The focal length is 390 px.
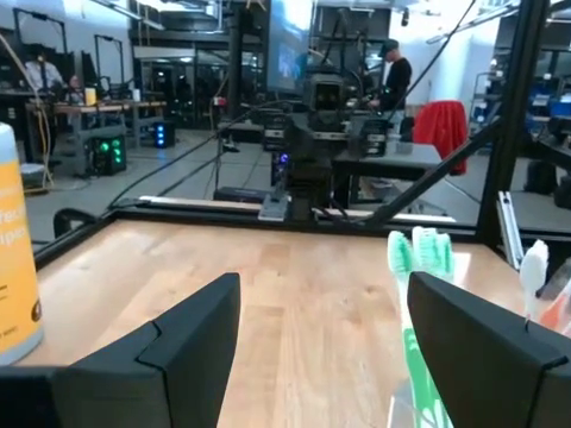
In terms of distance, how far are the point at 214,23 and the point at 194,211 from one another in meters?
5.27

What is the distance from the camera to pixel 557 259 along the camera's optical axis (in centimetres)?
73.1

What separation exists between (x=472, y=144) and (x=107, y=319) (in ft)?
2.12

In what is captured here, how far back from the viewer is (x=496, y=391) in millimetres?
68

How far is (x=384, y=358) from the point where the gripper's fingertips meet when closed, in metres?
0.33

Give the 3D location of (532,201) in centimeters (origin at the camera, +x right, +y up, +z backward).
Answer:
(284.4, 14.3, -440.0)

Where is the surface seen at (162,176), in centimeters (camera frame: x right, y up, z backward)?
(-147.7, 44.8, -462.5)

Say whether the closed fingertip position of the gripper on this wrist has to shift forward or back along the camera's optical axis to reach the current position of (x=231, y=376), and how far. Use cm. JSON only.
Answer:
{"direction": "forward", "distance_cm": 25.0}

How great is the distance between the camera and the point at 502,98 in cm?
67.6

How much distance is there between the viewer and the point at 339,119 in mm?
559

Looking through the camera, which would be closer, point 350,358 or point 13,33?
point 350,358

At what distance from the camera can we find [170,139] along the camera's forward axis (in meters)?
5.78

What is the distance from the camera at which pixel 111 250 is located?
0.62 metres

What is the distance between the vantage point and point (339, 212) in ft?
2.64

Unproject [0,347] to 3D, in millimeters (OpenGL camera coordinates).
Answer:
(-253, -119, -338)

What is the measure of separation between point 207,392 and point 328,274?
0.51 metres

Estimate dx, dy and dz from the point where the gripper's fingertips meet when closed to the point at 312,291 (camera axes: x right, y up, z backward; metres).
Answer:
(0.026, -0.086, -0.414)

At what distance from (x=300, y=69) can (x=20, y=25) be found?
179.36 inches

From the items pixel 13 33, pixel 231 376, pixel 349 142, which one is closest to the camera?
pixel 231 376

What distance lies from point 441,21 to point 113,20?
437.0 cm

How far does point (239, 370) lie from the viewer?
36.7cm

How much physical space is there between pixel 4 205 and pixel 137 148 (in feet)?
19.28

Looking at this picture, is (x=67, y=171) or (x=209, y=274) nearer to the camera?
(x=209, y=274)

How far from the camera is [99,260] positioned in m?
0.58

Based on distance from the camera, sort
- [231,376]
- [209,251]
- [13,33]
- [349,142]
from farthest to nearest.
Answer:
[13,33] > [209,251] > [349,142] > [231,376]

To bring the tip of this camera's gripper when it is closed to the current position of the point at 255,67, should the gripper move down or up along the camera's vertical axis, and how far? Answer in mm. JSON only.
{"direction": "up", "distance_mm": 538}

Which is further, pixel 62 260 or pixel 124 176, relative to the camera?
pixel 124 176
